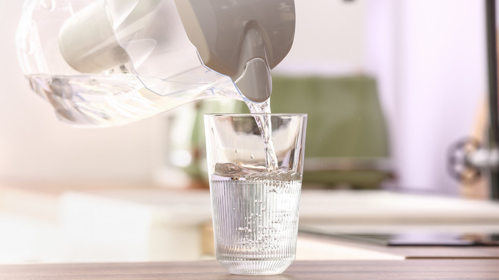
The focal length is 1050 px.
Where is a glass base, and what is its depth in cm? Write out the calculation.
Location: (256, 266)
Opposite edges: (223, 266), (290, 264)
Size in the image = sqrt((290 - 223)**2 + (266 - 264)**2) = 67 px
Physical size ~ 5.5 cm
Distance from the camera = focal length * physical size / size in the image = 1050 * 5.5 / 67 = 86.2 cm
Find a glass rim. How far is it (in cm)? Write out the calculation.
Location: (256, 114)
Opposite edges: (203, 115), (307, 115)
Size in the image = 307 - 203 = 104 px
Physical size ~ 8.3 cm
Distance from the camera = focal length * physical size / size in the image = 1050 * 8.3 / 104 = 83.8 cm
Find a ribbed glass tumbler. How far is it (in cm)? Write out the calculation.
Location: (256, 189)
Opposite edges: (254, 114), (256, 273)
Size in the image = sqrt((256 - 254)**2 + (273 - 114)**2) = 159 px
Physical size ~ 13.0 cm
Distance from the camera = focal length * physical size / size in the image = 1050 * 13.0 / 159 = 85.8 cm
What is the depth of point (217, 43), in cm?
82.6
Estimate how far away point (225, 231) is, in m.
0.862
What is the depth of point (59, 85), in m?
1.028
